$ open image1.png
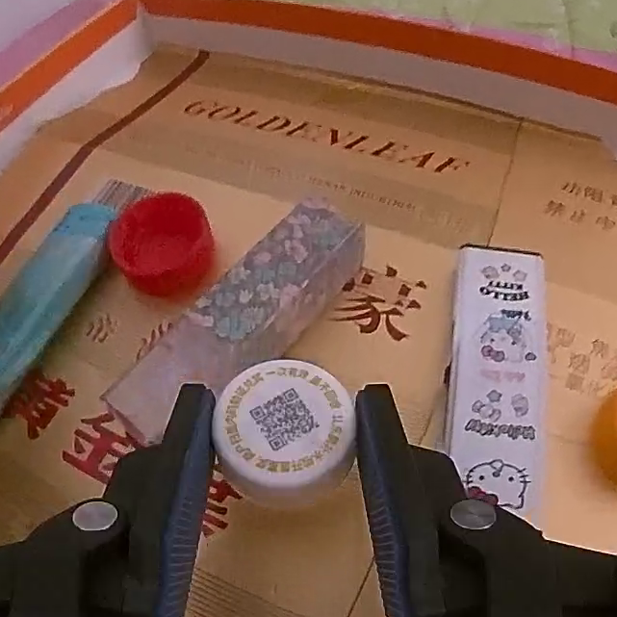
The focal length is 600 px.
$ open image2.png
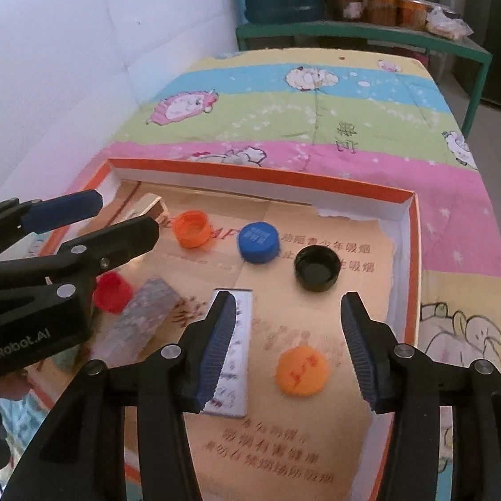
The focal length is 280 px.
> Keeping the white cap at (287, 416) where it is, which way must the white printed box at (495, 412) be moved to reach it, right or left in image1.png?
Left
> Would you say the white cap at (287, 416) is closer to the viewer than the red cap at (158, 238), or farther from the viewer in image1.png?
Closer
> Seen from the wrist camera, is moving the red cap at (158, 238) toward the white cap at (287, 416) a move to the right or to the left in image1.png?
Right
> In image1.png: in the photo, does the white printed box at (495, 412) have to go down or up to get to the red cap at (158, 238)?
Up
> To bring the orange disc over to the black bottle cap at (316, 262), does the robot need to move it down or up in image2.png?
Up
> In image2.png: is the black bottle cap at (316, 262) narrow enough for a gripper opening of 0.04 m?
Yes
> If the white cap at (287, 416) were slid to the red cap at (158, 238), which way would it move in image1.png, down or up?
Up
